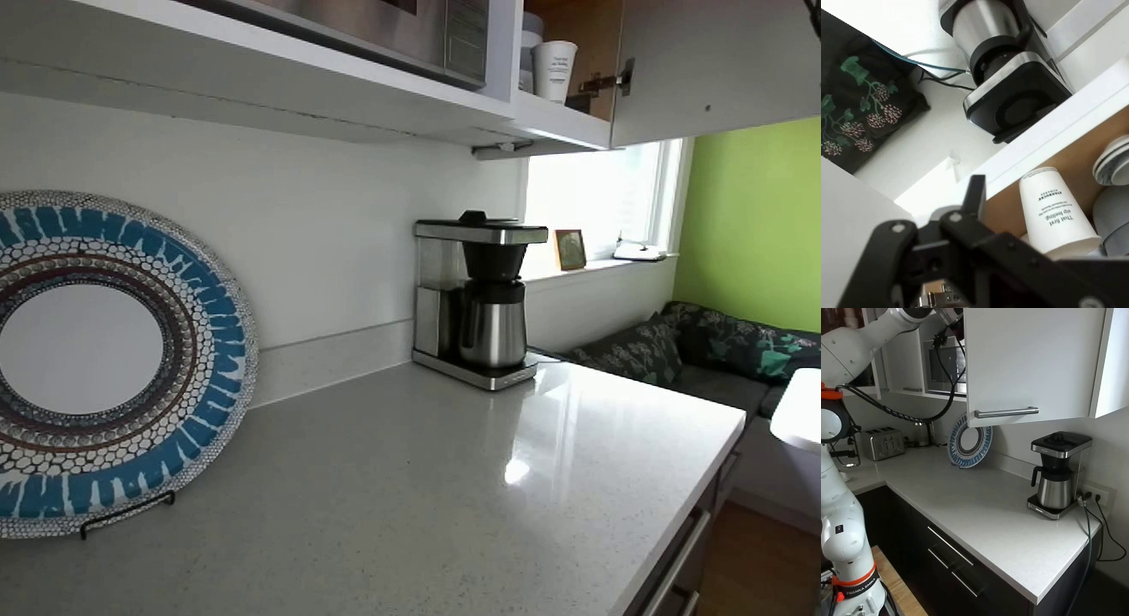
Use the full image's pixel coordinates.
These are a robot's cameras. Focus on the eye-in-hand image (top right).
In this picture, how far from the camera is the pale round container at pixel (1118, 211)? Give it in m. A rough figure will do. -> 0.41
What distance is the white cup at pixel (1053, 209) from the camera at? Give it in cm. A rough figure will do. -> 32
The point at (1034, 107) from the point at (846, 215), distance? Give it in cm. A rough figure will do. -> 40
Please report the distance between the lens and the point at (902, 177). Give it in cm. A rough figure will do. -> 123
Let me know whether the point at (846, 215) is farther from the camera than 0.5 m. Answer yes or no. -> No
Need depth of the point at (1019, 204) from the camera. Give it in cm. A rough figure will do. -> 42
